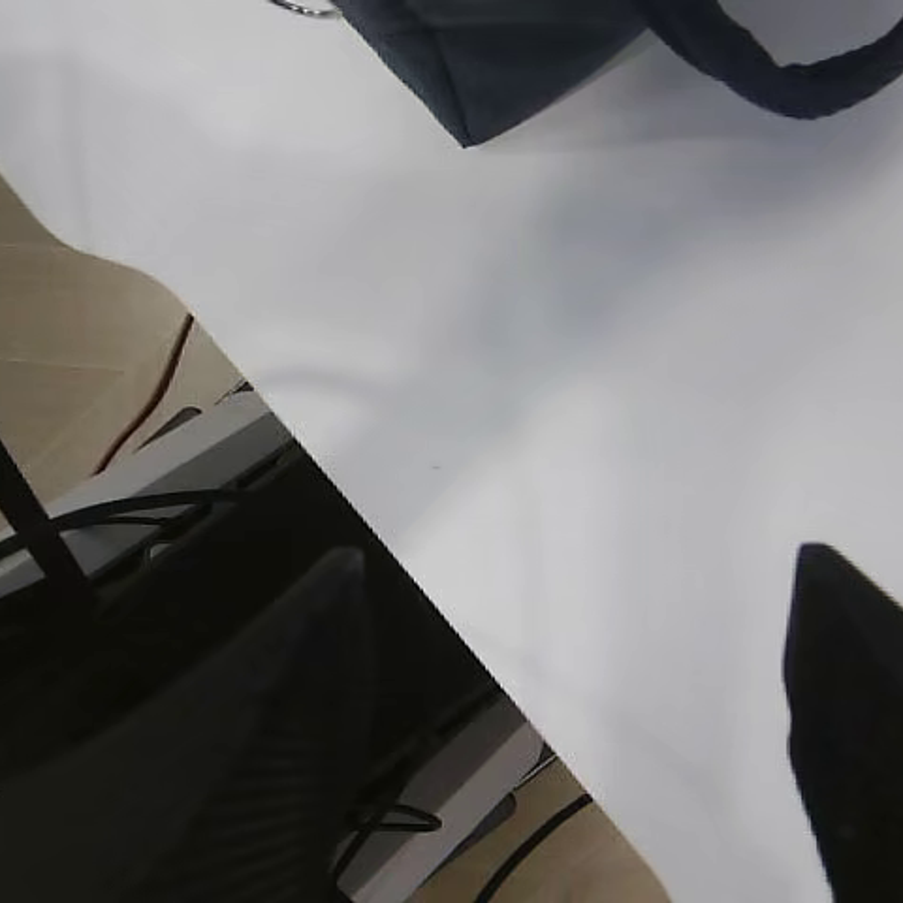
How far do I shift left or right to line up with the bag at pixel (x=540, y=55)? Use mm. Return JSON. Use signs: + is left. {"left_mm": 5}
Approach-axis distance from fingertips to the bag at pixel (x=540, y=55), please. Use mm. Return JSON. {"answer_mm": 194}
